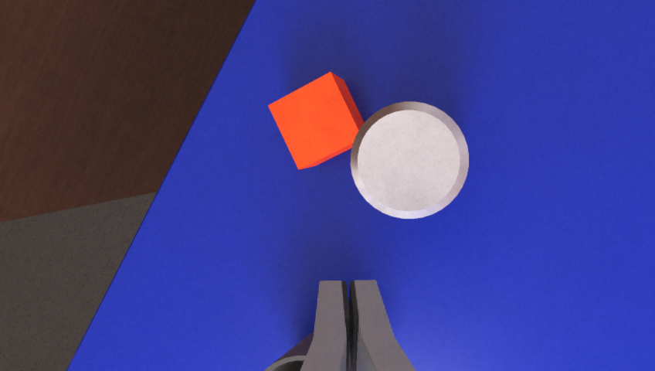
(1) How far from the camera would you say the can at <409, 160> is? Give it in inches. Don't use digits.
Solution: Nine inches.
(2) How far from the camera would you say the block at <317, 120> is? Give it in inches. Don't use digits.
Solution: Twelve inches.
(3) How far from the camera would you say pixel <205, 293> is? Give it in inches. Don't use digits.
Solution: Sixteen inches.
(4) How far from the camera would you say pixel <518, 49> is? Give it in inches. Don't use digits.
Solution: Thirteen inches.
(5) How far from the camera would you say pixel <150, 291> is? Give it in inches. Don't use digits.
Solution: Sixteen inches.
(6) How far from the camera would you say pixel <199, 49> is? Give it in inches. Don't use digits.
Solution: Forty-one inches.
(7) What's the distance between pixel <205, 293> and the can at <409, 160>? Give it in inches. Don't use digits.
Solution: Ten inches.
